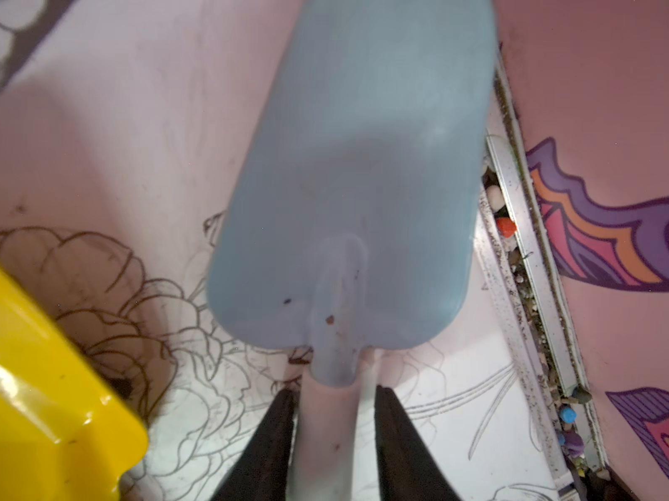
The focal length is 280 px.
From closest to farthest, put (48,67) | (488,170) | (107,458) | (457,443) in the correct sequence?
(48,67)
(107,458)
(457,443)
(488,170)

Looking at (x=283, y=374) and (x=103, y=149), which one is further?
(x=283, y=374)

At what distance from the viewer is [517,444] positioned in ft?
0.39

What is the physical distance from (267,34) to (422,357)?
0.337 ft

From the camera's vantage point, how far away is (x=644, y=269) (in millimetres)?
106

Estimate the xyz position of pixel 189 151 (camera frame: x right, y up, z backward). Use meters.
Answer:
(-0.038, 0.024, -0.073)

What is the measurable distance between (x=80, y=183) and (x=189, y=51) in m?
0.04

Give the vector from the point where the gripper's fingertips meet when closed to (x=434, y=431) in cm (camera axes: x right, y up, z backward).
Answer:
(3.8, -1.6, -1.4)

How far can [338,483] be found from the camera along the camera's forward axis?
0.08 meters

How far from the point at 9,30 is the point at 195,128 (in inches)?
1.61

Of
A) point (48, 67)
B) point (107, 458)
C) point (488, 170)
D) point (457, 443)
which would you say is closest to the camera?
point (48, 67)

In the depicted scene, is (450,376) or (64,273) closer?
(64,273)

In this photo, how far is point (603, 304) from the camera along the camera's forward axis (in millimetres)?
134

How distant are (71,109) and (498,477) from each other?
7.45 inches

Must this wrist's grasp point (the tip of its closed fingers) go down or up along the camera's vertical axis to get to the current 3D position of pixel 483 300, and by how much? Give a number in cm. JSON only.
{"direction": "up", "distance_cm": 3.3}

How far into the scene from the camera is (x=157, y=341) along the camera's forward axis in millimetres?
86

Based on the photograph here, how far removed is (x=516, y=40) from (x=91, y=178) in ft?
0.49

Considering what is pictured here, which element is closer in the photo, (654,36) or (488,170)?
(654,36)

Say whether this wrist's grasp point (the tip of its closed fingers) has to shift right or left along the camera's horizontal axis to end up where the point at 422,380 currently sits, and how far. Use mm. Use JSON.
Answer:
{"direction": "right", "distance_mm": 31}

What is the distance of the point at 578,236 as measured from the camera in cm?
12.8

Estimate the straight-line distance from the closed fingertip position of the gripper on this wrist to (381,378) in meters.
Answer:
0.02

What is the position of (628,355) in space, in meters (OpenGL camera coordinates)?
(0.141, -0.047, -0.135)

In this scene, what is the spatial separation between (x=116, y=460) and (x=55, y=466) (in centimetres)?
1.7

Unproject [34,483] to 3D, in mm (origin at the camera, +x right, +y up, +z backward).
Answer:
(-91, -66, -87)

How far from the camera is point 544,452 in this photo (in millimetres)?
122

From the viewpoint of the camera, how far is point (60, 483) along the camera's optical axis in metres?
0.09

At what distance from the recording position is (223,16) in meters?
0.07
